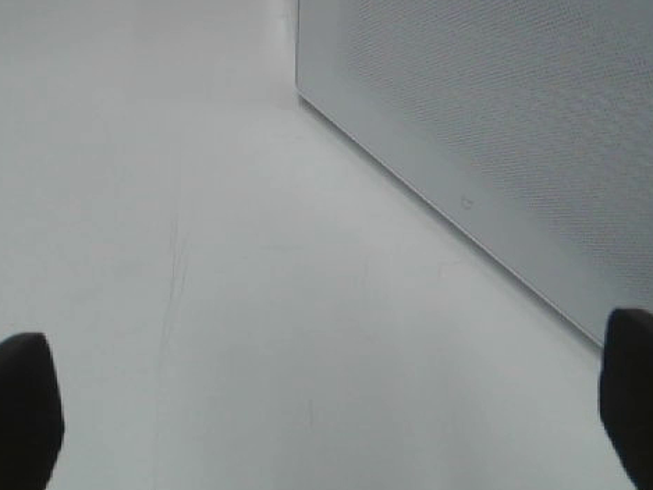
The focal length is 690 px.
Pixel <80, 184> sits 0.508 metres from the camera.
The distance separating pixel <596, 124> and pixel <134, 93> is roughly 0.383 metres.
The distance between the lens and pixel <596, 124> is 0.343 metres.
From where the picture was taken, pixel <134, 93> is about 0.574 metres away.
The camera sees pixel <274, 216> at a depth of 0.495 metres.
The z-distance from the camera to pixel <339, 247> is 0.479 metres.
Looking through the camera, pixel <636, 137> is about 0.328 metres away.
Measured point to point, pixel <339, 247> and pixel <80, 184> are 0.198 metres apart.
